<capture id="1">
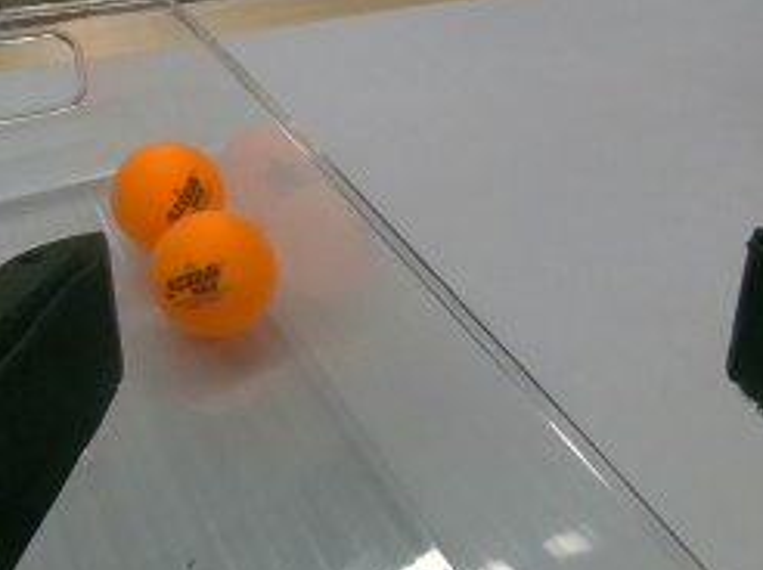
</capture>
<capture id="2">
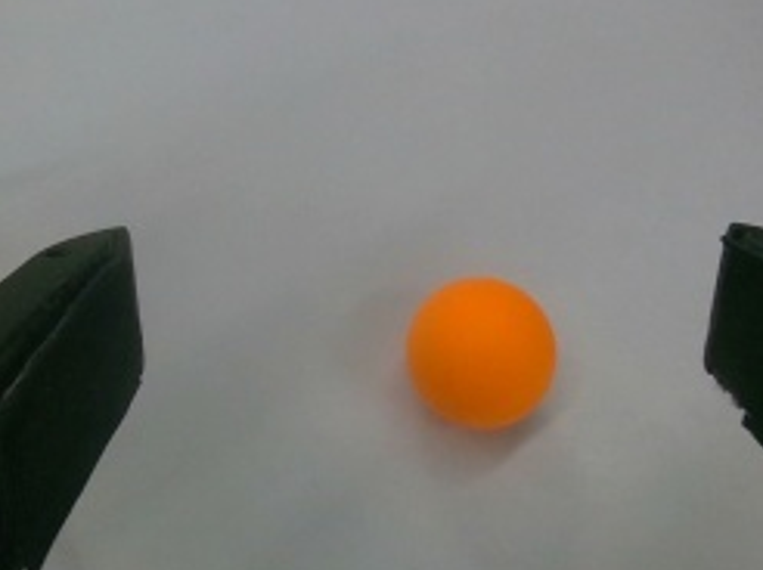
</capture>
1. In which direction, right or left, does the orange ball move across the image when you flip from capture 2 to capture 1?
Left
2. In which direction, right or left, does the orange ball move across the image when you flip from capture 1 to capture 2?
Right
